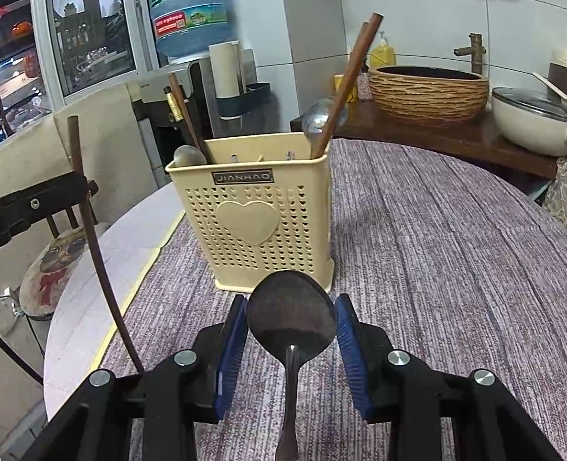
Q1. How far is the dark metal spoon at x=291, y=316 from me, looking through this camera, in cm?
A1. 10.7 centimetres

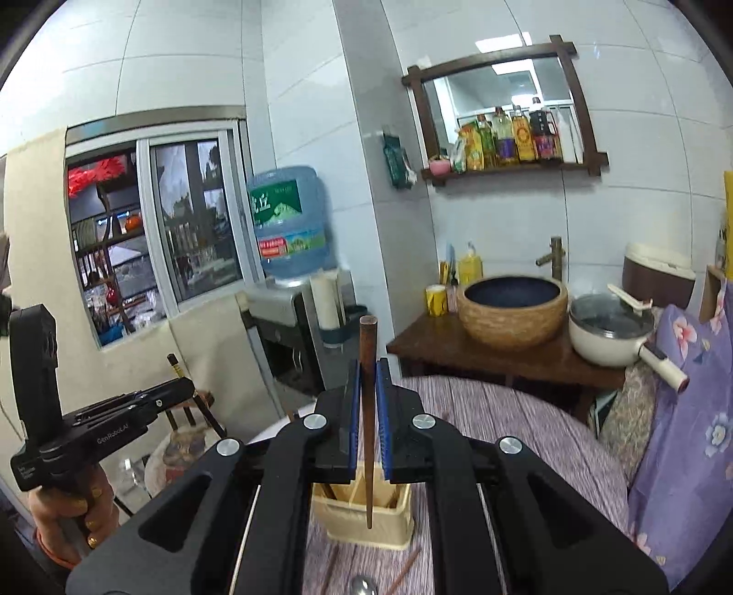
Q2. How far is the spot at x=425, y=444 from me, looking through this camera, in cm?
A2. 7.3 centimetres

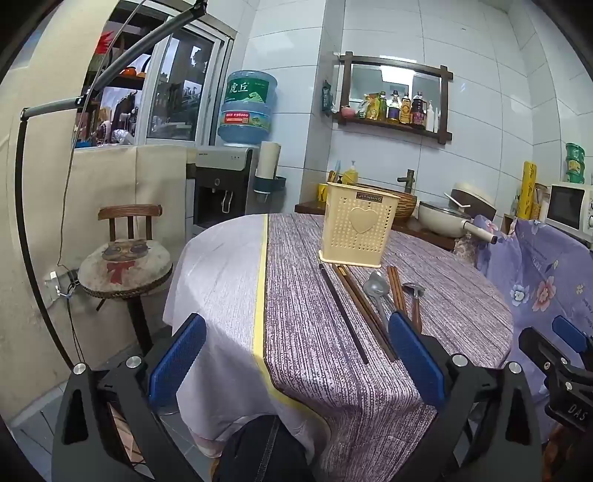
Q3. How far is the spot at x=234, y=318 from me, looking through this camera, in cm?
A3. 25.4 centimetres

